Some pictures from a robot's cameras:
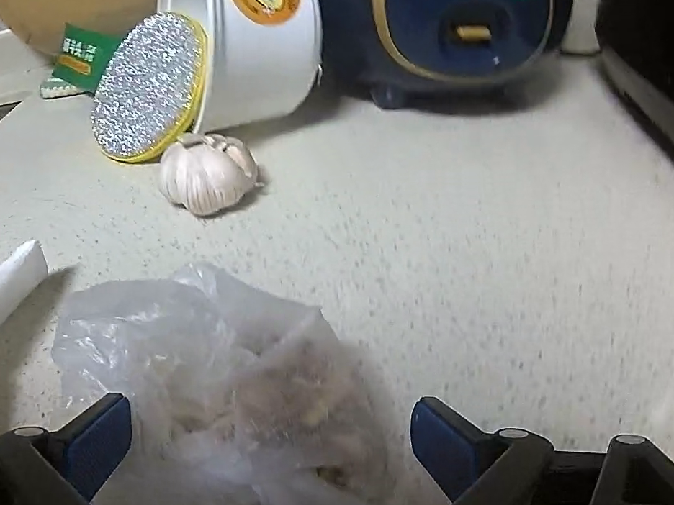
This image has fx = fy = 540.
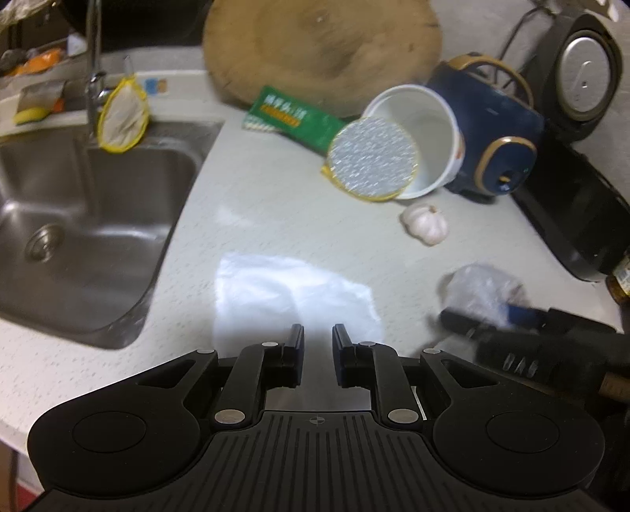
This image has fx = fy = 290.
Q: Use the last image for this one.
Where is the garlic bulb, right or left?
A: right
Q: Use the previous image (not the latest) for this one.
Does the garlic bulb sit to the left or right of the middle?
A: left
